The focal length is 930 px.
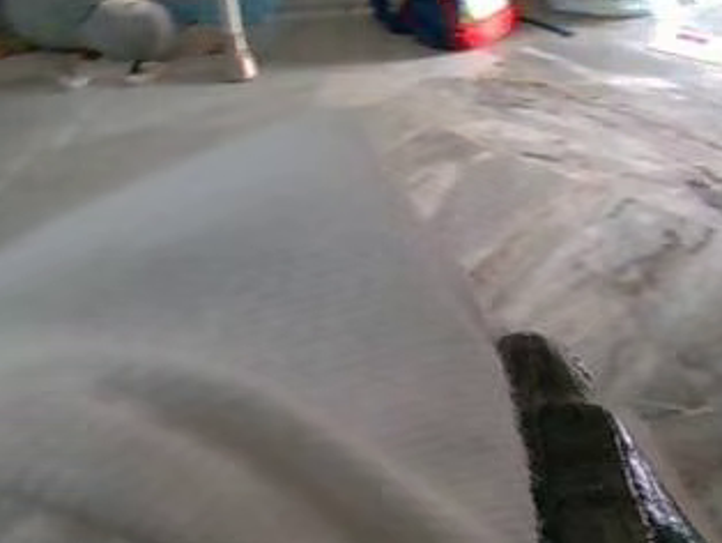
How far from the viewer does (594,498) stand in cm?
6.5

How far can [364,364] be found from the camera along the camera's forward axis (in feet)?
0.218

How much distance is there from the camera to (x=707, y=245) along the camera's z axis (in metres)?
1.446

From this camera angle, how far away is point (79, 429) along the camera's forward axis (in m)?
0.075

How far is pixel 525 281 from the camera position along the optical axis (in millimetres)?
1355

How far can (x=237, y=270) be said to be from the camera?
7.1cm

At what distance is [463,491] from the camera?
0.214ft
